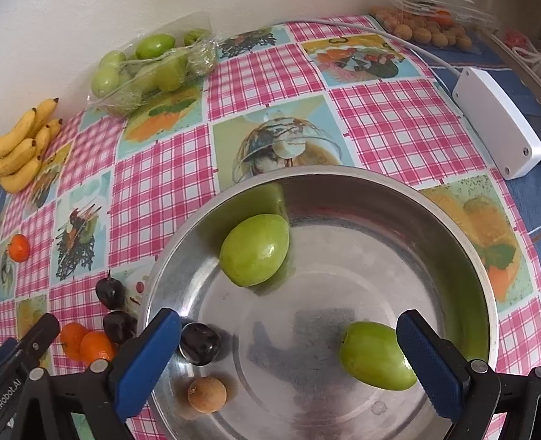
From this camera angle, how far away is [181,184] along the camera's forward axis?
227 mm

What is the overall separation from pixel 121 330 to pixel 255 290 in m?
0.12

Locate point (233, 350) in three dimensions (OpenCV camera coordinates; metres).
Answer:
(-0.027, 0.090, 0.164)

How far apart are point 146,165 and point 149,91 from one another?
0.360ft

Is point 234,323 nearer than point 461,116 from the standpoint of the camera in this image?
Yes

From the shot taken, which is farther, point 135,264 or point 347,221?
point 135,264

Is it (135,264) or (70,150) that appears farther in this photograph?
(70,150)

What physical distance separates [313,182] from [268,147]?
0.233 ft

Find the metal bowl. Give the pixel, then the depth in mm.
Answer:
(181, 240), 168 mm

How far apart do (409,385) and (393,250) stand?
9.2cm

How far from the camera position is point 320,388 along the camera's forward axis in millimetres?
143

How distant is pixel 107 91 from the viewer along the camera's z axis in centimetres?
25.4

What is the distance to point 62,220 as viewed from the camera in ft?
0.84

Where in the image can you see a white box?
(497, 135)

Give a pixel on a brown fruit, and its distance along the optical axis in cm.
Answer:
(207,394), 13.8 cm

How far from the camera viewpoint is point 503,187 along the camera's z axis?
0.16m

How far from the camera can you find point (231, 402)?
0.15 meters

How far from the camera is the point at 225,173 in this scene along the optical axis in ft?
0.72

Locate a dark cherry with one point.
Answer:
(199, 342)

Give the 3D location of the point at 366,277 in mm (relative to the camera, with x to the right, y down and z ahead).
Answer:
(65, 39, 165)

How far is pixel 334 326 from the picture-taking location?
15.8cm
